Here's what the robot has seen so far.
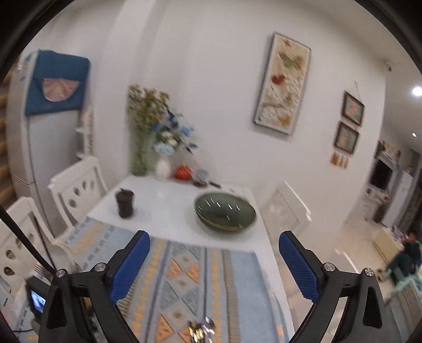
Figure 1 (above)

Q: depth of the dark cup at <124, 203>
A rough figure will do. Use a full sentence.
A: The distance from the camera to the dark cup at <124, 203> is 54 centimeters.
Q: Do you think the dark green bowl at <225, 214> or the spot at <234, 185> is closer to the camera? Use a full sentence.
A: Checking the dark green bowl at <225, 214> against the spot at <234, 185>, the one with less depth is the dark green bowl at <225, 214>.
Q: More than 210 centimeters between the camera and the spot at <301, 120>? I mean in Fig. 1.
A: no
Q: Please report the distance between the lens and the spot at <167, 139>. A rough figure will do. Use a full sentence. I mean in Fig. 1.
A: The scene depth at the spot at <167, 139> is 85 centimeters.
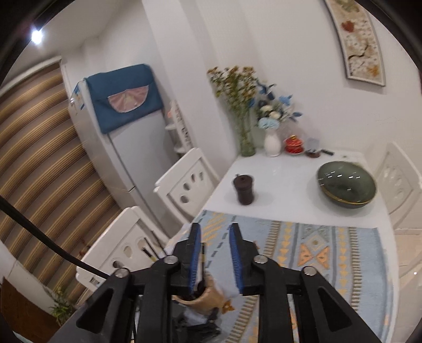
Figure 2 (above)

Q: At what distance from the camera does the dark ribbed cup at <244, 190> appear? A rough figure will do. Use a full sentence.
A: The distance from the camera to the dark ribbed cup at <244, 190> is 57 centimeters.
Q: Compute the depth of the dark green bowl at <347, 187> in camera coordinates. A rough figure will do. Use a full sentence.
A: From where the picture was taken, the dark green bowl at <347, 187> is about 48 centimeters away.
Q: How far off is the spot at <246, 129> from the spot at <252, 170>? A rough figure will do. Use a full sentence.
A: The 3D distance between the spot at <252, 170> and the spot at <246, 129> comes to 25 centimeters.
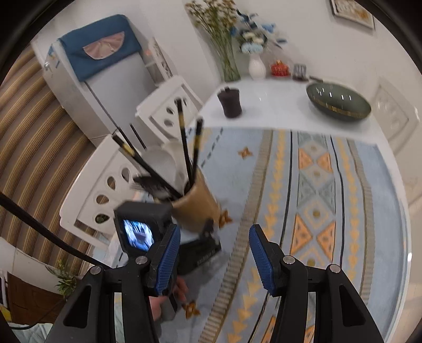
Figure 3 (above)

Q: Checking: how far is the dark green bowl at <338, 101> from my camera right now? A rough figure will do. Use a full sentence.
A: Along the camera's viewing axis, the dark green bowl at <338, 101> is 41 centimeters out.
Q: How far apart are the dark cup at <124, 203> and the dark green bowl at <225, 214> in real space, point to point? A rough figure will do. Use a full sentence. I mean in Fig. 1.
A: The vector from the dark cup at <124, 203> to the dark green bowl at <225, 214> has a length of 43 centimeters.
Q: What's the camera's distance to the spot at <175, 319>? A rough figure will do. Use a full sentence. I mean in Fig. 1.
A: From where the picture was taken, the spot at <175, 319> is about 29 centimeters away.
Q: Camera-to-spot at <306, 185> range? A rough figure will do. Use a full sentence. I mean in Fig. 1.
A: From the lens, the spot at <306, 185> is about 103 centimeters away.
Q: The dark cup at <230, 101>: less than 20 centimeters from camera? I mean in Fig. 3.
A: no
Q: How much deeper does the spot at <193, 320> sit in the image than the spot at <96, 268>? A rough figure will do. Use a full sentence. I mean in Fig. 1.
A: From the viewpoint, the spot at <193, 320> is farther than the spot at <96, 268> by approximately 23 centimeters.
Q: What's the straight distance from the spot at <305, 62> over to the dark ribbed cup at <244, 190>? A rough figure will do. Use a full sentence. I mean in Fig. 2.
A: The 3D distance between the spot at <305, 62> and the dark ribbed cup at <244, 190> comes to 72 centimeters.
